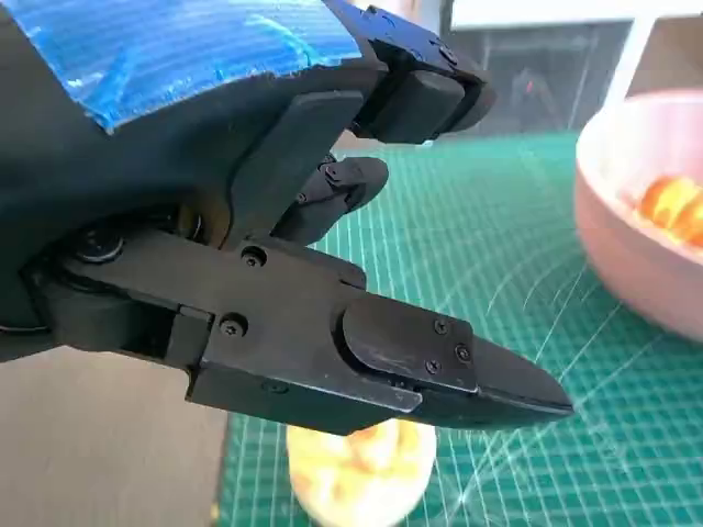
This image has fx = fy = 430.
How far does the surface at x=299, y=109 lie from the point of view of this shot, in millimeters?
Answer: The depth is 64 millimeters.
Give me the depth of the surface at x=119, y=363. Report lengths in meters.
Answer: Depth: 0.284 meters.
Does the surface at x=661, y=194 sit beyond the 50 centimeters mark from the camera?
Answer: No.
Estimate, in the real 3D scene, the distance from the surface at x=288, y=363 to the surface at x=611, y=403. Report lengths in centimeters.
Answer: Close to 24.8 centimeters.
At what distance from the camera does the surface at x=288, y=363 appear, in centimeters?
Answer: It's about 6.9 centimeters away.
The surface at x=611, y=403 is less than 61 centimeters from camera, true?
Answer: Yes.
